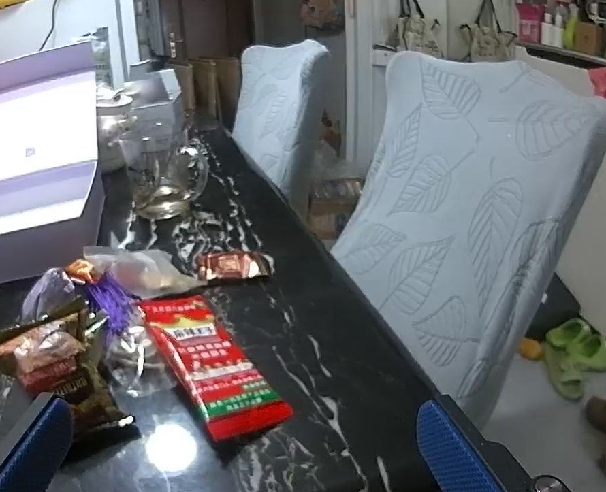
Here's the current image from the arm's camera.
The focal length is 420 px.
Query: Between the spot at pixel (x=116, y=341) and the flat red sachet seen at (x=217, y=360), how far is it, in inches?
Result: My estimate is 2.9 in.
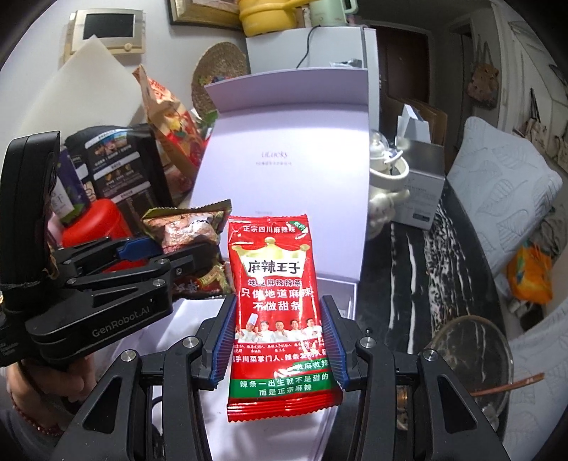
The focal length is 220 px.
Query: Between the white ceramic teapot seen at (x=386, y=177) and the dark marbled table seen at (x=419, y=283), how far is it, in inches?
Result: My estimate is 6.0 in.
